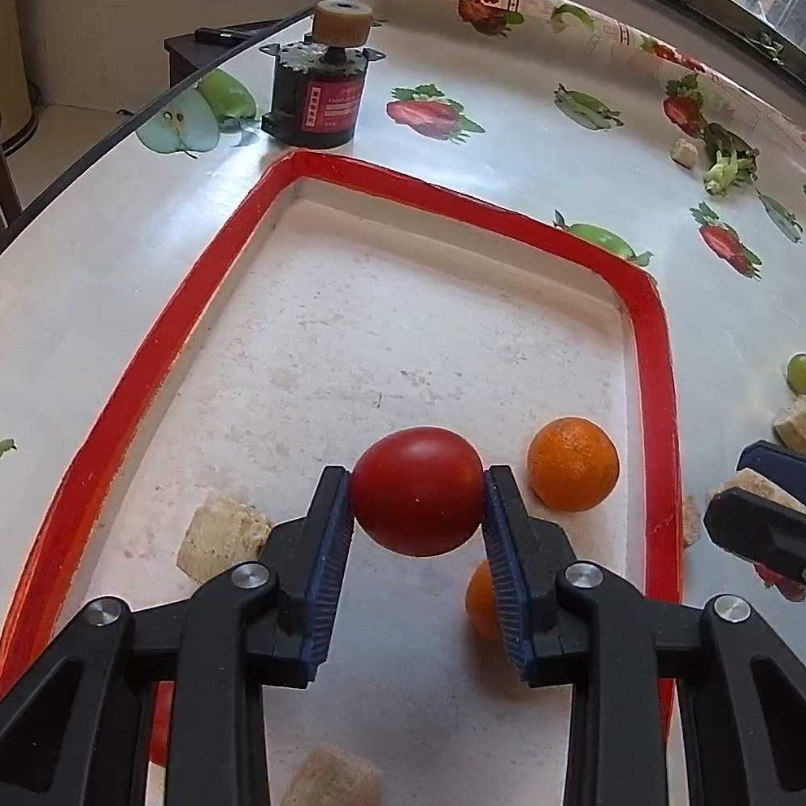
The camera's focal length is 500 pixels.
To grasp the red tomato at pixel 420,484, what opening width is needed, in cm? 3.1 centimeters.
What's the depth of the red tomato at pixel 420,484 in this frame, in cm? 10.8 centimeters.
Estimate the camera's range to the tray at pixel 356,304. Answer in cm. 22.3 centimeters.
